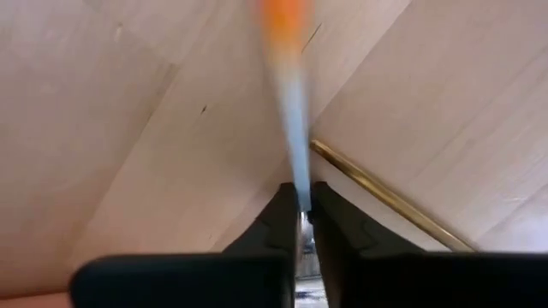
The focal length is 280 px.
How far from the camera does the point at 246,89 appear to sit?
9.2cm

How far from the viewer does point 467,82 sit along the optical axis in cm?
9.5

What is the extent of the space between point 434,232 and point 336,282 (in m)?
0.067

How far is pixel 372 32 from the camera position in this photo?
0.088 meters

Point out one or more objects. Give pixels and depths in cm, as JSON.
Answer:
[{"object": "gold fork", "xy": [385, 201], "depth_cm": 10.9}, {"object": "orange-handled fork", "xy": [287, 78], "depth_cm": 9.1}]

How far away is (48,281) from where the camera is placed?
11.7 centimetres

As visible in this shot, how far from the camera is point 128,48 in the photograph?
0.283 ft

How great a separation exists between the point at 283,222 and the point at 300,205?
0.114 ft

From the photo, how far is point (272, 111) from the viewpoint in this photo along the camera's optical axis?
0.314 ft

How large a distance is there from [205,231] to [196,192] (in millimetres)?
18

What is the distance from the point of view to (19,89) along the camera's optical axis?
0.293 feet

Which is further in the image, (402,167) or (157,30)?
(402,167)

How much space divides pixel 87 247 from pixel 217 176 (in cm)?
6.2

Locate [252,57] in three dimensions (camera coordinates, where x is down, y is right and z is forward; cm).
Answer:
(-3.0, -0.6, 8.9)

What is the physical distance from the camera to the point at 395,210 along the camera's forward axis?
111 millimetres

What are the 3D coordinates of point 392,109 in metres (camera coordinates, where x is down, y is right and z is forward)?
(-0.016, 0.042, 0.098)
